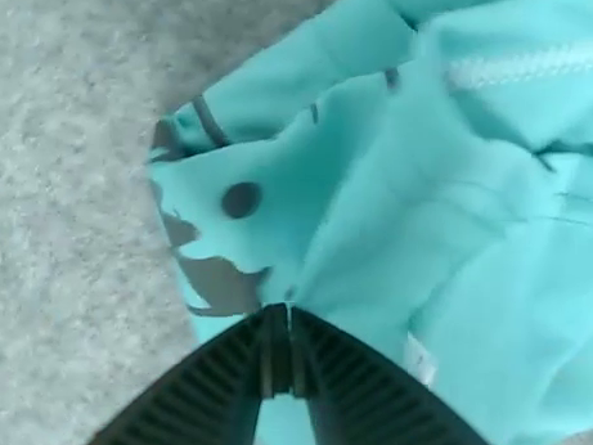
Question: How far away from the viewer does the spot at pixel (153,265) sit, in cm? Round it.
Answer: 20

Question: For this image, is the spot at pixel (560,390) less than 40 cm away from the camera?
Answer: Yes

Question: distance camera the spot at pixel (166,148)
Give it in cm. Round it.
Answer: 18

